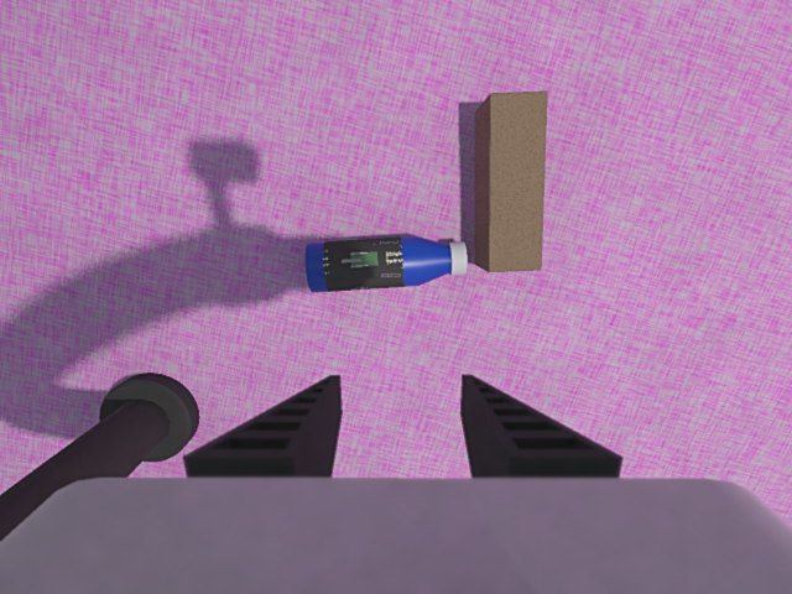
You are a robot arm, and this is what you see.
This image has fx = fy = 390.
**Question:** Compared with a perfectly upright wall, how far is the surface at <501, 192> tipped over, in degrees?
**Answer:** 90 degrees.

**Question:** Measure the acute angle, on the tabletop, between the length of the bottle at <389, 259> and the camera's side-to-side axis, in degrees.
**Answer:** 4 degrees.

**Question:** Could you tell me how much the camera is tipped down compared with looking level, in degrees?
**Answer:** 78 degrees.

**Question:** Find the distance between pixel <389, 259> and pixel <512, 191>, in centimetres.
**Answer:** 11.3 cm.

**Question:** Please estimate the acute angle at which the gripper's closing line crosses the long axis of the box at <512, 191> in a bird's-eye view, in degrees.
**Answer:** 88 degrees.

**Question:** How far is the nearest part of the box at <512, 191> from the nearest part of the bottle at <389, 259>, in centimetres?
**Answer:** 1.4 cm.

